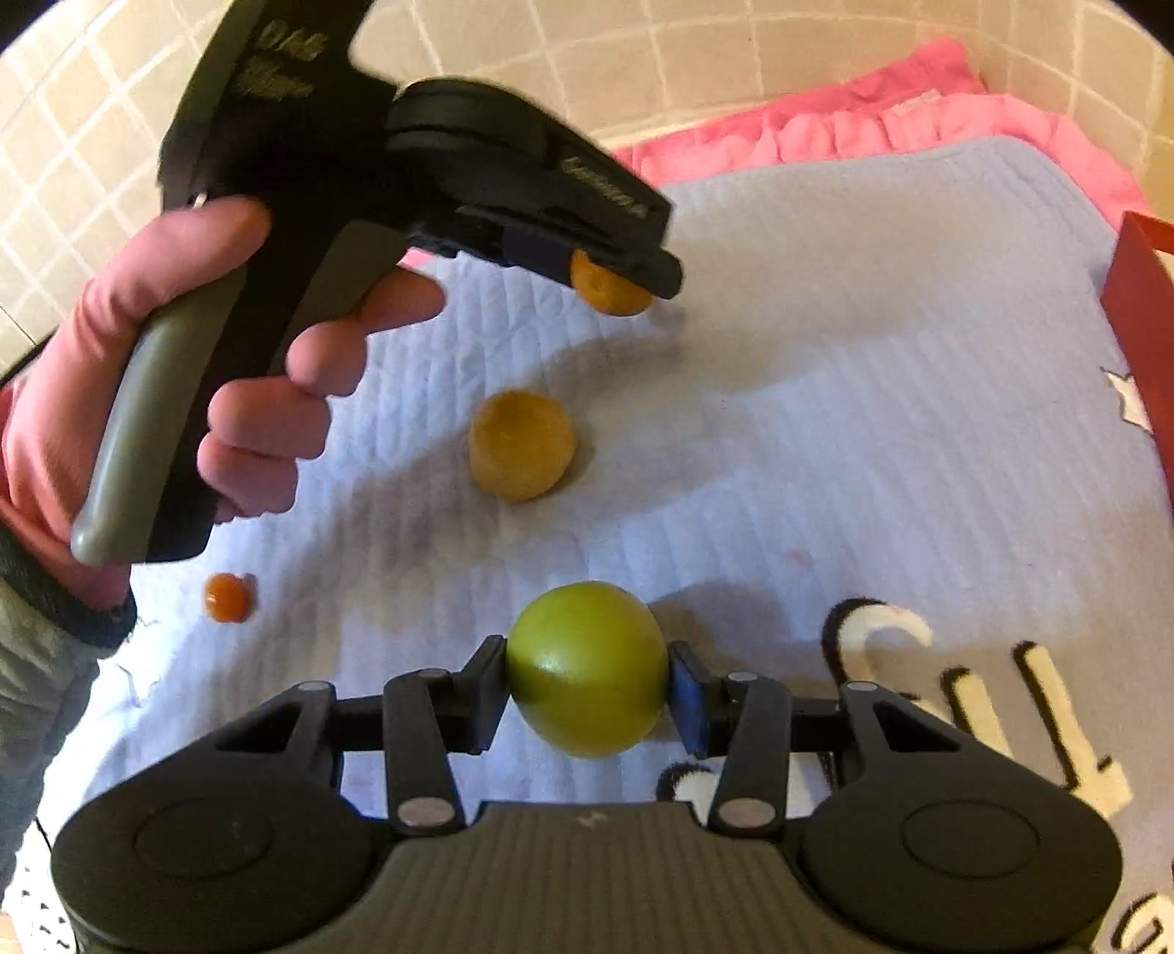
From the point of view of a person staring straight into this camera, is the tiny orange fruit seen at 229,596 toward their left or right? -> Right.
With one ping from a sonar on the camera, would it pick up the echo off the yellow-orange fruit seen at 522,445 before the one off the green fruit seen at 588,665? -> No.
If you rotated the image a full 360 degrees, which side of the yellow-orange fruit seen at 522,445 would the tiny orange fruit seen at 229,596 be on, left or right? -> Left.
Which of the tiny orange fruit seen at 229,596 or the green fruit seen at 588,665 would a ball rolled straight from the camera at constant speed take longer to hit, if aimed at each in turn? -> The tiny orange fruit.
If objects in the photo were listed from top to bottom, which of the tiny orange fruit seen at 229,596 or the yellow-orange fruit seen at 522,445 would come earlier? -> The yellow-orange fruit.
